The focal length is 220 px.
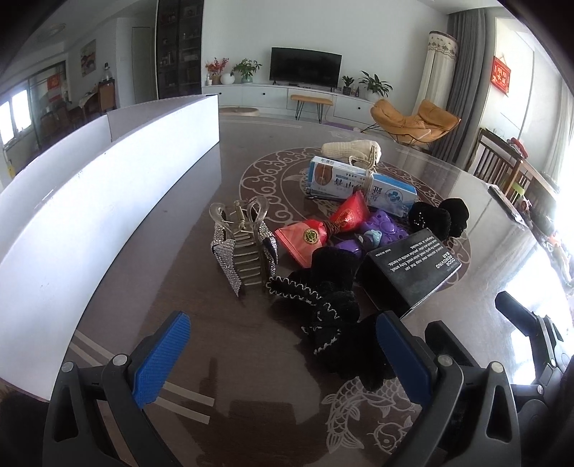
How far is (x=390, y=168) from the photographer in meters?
0.386

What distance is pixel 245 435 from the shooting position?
0.098 metres

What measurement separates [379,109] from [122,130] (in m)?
2.148

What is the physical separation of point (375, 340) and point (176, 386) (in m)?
0.129

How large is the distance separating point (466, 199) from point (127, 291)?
617 mm

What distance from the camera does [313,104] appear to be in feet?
7.395

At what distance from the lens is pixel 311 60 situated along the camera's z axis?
1.979 metres

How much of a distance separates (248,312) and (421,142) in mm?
2106

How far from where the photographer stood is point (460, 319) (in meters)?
0.157

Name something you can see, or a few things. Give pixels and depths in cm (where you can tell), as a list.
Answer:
- red pouch (322, 230): 19.1 cm
- blue-and-white carton (358, 180): 23.9 cm
- black box (413, 268): 15.0 cm
- dark table (173, 287): 17.4 cm
- white bin (89, 201)

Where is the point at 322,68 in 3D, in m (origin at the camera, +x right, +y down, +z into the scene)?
(0.517, -2.224, 2.034)

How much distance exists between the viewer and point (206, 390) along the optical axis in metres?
0.118

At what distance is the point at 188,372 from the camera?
0.125 m

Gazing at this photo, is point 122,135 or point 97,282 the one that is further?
point 122,135

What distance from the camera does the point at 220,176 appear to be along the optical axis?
11.86 inches

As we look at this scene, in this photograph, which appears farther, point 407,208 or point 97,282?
point 407,208

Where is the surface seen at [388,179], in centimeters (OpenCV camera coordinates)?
(13.0, -8.4, 23.7)

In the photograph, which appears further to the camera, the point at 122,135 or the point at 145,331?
the point at 122,135
